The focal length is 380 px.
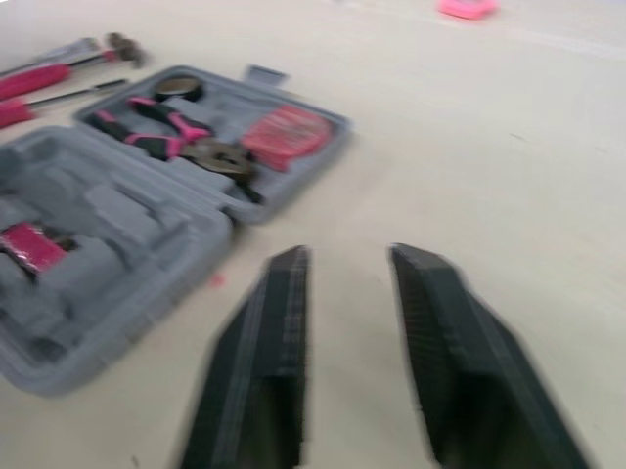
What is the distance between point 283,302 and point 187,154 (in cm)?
21.9

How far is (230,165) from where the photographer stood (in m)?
0.252

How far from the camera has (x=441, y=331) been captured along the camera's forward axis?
6.4cm

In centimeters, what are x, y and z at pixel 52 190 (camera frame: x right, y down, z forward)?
(-16.9, -2.9, 24.7)

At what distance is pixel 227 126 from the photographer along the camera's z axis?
296 mm

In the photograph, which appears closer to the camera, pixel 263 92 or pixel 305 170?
pixel 305 170

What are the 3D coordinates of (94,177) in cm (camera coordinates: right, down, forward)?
(-14.6, -3.9, 25.5)

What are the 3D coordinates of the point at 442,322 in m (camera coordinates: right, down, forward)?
(0.022, 0.015, 0.065)

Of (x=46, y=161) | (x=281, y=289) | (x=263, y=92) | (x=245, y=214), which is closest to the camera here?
(x=281, y=289)

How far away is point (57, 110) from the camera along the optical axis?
34.0cm

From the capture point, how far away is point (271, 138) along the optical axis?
0.270 metres

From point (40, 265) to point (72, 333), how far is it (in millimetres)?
47

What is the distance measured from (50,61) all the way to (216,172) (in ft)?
1.036

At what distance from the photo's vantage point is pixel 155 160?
0.258 metres

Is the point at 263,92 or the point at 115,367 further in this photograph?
the point at 263,92

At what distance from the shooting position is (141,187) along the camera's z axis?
244 mm

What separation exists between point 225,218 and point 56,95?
279mm

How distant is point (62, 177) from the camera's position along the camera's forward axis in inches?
10.06

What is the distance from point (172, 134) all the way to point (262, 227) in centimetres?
12.7

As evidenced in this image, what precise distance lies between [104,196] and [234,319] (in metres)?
0.207

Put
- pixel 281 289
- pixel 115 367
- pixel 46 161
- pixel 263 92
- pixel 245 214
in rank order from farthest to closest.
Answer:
pixel 263 92
pixel 46 161
pixel 245 214
pixel 115 367
pixel 281 289

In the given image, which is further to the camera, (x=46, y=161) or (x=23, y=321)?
(x=46, y=161)

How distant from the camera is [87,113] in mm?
303
